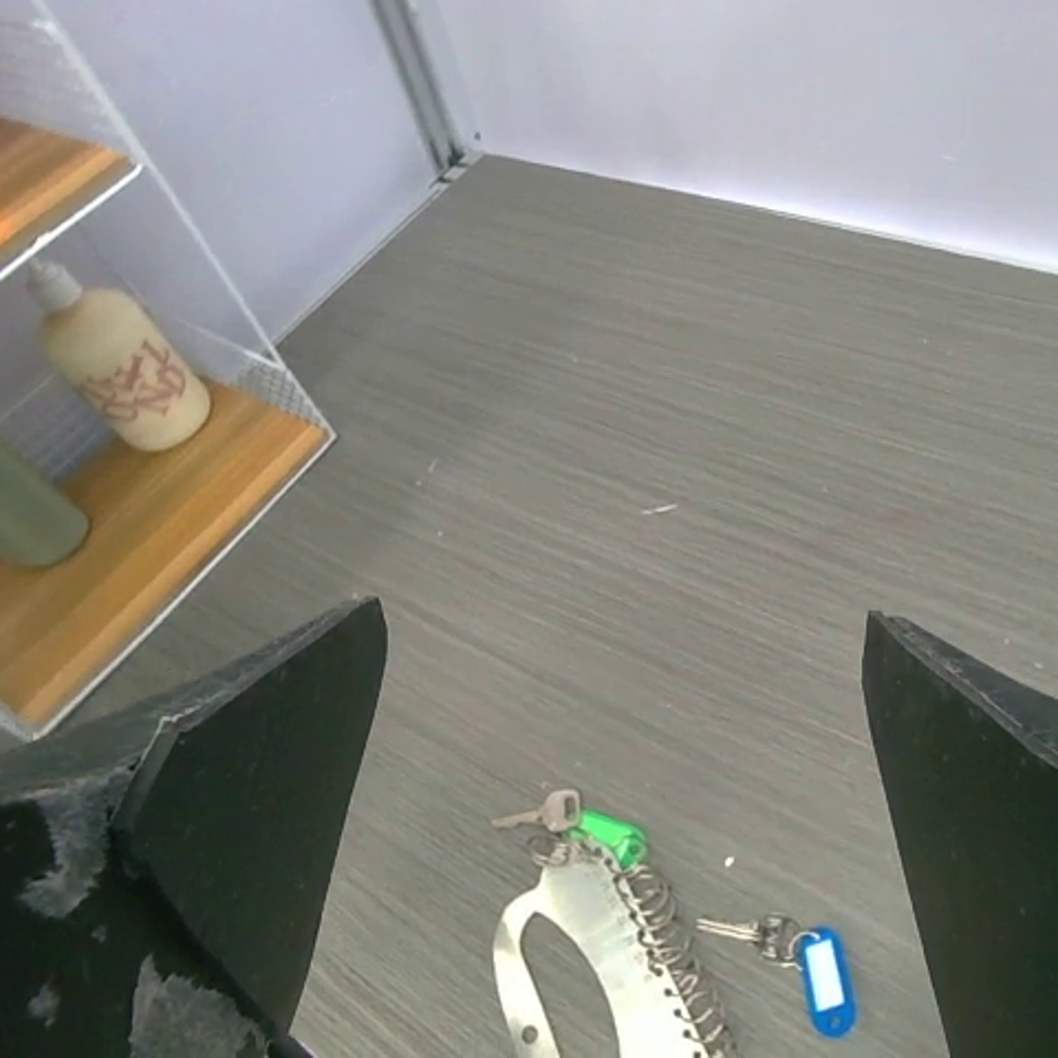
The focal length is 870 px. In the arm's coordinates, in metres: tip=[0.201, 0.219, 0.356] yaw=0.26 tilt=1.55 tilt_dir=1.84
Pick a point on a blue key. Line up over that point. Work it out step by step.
Blue key: pixel (823, 968)
Where the gripper would land: (776, 999)
Error right in the picture ≈ 0.023 m
Error up in the picture ≈ 0.010 m
Picture right, in the arm's axes = (cos(yaw), sin(yaw)) = (cos(0.26), sin(0.26)) = (0.966, 0.257)
Picture up, in the arm's axes = (-sin(yaw), cos(yaw)) = (-0.257, 0.966)
Move = error right · picture right + error up · picture up = 0.023 · (0.966, 0.257) + 0.010 · (-0.257, 0.966) = (0.020, 0.016) m
Goal = tip + move = (0.201, 0.219) + (0.020, 0.016) = (0.221, 0.235) m
Length of the move = √(0.020² + 0.016²) = 0.026 m
Lined up already (within 0.02 m)? 0.026 ≥ 0.02, so no
